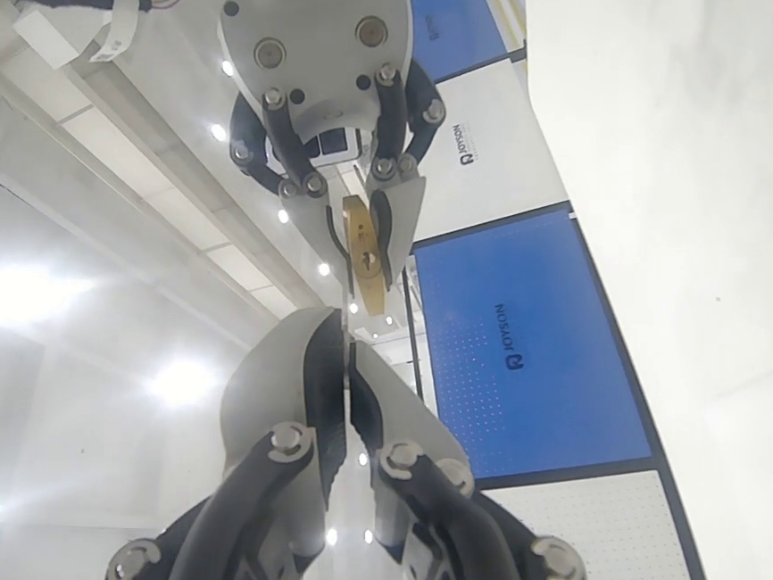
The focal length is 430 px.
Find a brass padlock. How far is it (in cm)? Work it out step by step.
Pixel: (363, 264)
Endpoints: (352, 195), (376, 316)
Apparent size = sqrt((376 - 352)^2 + (316 - 195)^2) = 123 px
True size ≈ 4.9 cm
Distance from the camera = focal length * true size / apparent size = 430 * 4.9 / 123 = 17.1 cm
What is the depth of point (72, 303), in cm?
417.3
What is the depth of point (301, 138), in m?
0.16
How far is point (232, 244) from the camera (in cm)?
527.3
